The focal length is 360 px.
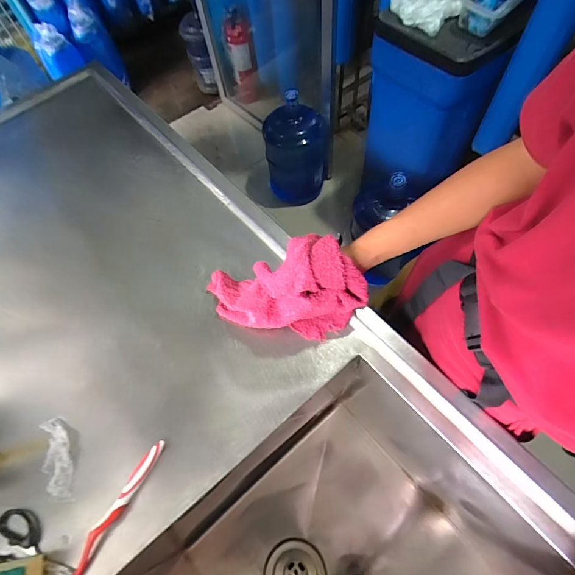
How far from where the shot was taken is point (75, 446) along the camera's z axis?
1.464ft

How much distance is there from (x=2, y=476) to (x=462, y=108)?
1271 mm

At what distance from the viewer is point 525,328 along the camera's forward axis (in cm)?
30.9

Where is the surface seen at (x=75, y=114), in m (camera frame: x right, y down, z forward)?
(-0.404, -0.330, 0.679)

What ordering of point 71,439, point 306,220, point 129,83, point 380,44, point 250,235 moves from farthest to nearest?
point 129,83 > point 306,220 > point 380,44 > point 250,235 > point 71,439

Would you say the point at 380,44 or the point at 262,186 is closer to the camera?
the point at 380,44

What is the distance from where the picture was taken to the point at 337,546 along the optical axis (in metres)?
0.67

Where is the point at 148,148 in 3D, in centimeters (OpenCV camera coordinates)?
(-26.9, -26.9, 68.8)

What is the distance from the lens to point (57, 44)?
1761 millimetres

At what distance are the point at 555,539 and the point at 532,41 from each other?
3.438ft

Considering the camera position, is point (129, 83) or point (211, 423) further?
point (129, 83)

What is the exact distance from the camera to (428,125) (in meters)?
1.04

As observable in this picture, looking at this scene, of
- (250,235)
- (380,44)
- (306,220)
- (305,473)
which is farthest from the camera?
(306,220)

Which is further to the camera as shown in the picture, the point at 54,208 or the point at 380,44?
the point at 380,44

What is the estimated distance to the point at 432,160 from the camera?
3.872ft

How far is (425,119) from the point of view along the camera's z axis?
1029 mm

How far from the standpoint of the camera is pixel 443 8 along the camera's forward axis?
0.90 m

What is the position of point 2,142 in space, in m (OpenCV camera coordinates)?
(-0.533, -0.271, 0.665)

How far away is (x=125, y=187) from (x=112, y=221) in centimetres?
7.8

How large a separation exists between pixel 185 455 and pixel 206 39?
2.07m

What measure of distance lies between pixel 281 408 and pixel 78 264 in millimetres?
421

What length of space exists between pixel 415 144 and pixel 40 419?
1141 millimetres

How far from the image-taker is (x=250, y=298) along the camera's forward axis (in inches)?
19.03
